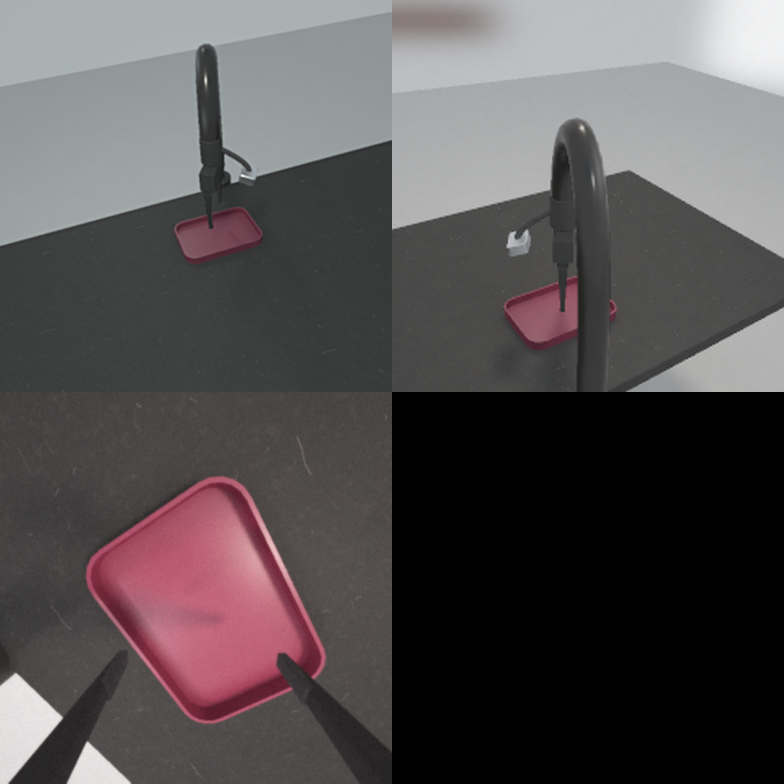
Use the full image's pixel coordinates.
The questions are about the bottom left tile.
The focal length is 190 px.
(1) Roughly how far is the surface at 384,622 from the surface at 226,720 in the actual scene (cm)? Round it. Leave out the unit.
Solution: 21
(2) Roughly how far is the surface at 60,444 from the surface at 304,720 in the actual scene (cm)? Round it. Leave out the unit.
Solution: 39
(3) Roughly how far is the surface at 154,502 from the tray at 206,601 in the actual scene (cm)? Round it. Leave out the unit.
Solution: 10
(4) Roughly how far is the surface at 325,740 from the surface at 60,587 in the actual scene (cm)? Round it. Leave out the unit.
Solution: 37
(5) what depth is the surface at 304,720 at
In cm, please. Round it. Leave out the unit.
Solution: 24
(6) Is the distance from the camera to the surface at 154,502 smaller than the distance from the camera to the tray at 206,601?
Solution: Yep
